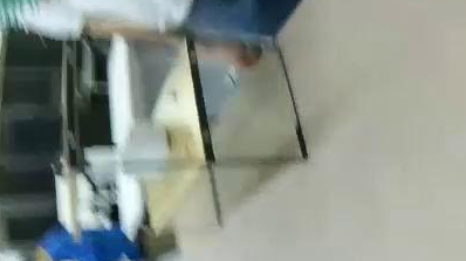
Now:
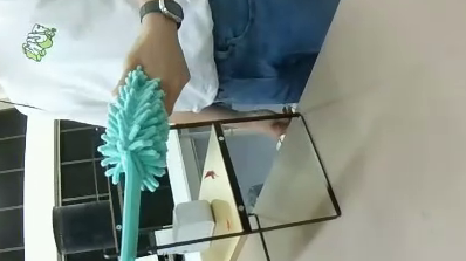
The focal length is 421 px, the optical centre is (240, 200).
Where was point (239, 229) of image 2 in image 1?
[201, 161]
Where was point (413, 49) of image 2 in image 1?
[424, 4]
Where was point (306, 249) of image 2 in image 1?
[261, 189]
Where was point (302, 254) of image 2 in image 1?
[255, 195]
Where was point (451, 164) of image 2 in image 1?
[445, 126]
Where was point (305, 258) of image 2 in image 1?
[257, 199]
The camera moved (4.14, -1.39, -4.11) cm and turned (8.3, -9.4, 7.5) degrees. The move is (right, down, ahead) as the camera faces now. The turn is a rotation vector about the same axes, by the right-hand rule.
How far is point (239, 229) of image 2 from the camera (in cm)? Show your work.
Match in image 1: (201, 161)
Lens distortion: small
Without the rotation = (201, 161) rotated by (-8.3, 9.4, -7.5) degrees = (269, 223)
Shift in x = 269 - 239 = 30 px
Pixels from centre = 269 - 240 = 29 px
Depth = (focal length * move right - pixels from centre * move ahead) / shift = (421 * 4.14 - 29 * (-4.11)) / 30 = (1742.94 - (-119.19)) / 30 = 1862.13 / 30 = 62.1 cm
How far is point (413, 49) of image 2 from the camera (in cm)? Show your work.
Match in image 1: (424, 4)
Lens distortion: too large to triangulate
Estimated depth ≈ 41.9 cm
